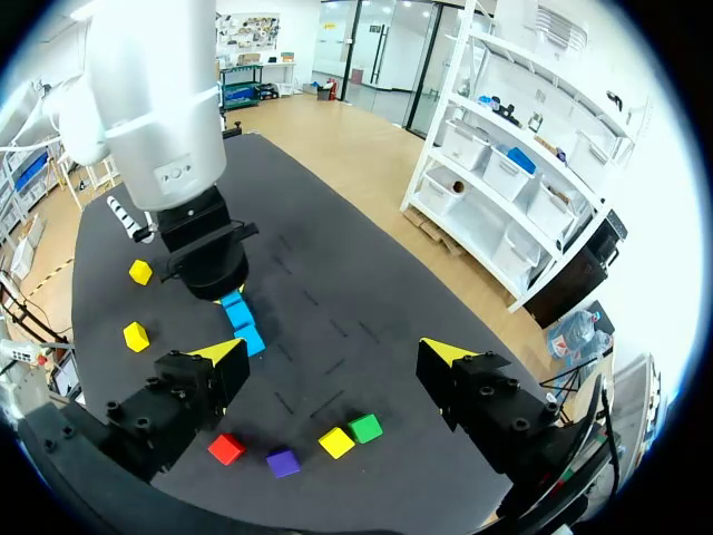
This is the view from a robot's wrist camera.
What's the distance to the point at [232, 81] from the camera position? Round it. 87 in.
Which one's nearer, the point at [472, 128] or the point at [410, 419]? The point at [410, 419].
Range to the point at [262, 259]? Round it. 16 in.
From this vantage point, how far off is the point at [293, 263]? Round it. 16 in.
Which is nearer to us in this shot, the point at [276, 282] or the point at [377, 402]? The point at [377, 402].
How far is the point at [410, 419] located from the point at [293, 263]? Round it. 12 in.
